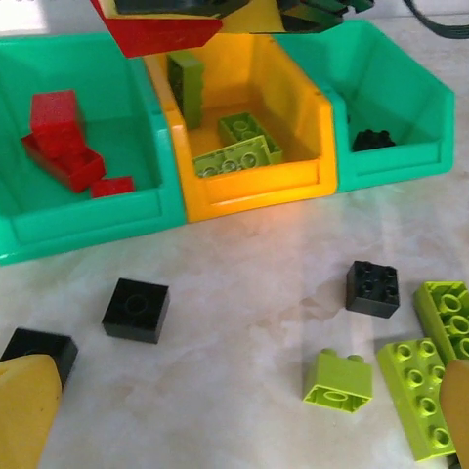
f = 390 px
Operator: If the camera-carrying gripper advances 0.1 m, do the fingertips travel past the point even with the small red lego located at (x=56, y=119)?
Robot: no
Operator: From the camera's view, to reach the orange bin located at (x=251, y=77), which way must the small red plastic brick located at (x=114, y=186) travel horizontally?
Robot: right
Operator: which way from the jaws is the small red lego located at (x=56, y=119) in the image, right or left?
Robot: left
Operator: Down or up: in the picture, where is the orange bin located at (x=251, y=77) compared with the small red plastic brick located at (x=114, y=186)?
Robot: up
